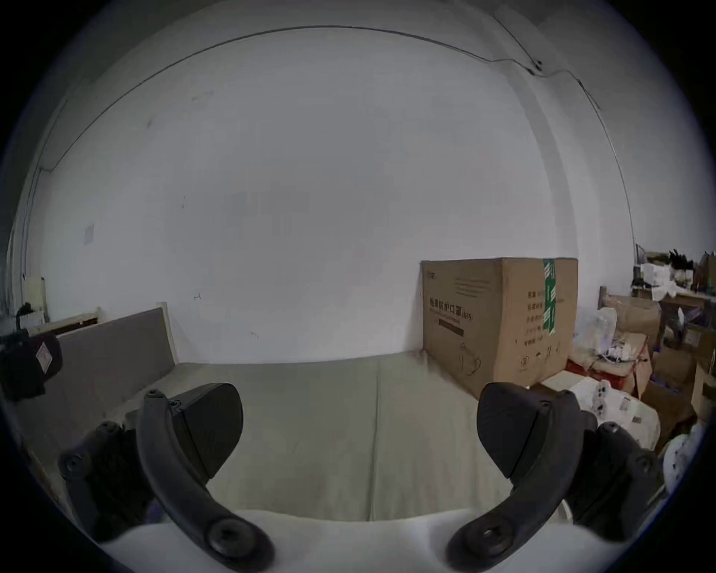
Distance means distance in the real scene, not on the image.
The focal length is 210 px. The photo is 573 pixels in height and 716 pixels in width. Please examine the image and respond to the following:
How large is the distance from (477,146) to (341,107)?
0.911 meters

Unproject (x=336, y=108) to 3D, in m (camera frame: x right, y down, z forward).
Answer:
(-0.123, -1.050, 0.955)

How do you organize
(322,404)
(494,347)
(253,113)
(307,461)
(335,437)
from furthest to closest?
(253,113), (322,404), (494,347), (335,437), (307,461)

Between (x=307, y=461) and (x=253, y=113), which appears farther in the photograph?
(x=253, y=113)

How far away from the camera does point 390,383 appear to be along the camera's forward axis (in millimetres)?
806

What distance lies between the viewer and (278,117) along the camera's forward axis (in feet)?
3.019

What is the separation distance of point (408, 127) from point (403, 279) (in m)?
0.924

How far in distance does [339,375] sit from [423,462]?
22.34 inches

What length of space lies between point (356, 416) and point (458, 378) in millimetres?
455

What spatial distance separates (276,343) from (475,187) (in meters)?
1.492

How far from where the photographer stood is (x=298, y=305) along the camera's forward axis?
104.8 cm

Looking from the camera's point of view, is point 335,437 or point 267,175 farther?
point 267,175

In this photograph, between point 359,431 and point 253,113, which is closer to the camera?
point 359,431

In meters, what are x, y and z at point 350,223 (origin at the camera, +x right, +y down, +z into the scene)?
(-0.038, -0.323, 1.046)

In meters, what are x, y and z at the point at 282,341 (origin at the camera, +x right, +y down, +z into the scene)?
(-0.397, 0.288, 1.048)

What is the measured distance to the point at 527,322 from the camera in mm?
547

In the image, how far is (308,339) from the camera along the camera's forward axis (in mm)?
1066

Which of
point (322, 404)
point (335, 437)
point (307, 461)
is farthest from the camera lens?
point (322, 404)

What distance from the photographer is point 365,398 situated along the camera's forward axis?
711 mm

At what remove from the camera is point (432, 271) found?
39.73 inches

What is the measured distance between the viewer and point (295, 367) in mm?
992

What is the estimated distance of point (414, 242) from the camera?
1.099 metres

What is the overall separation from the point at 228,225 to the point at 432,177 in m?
1.162
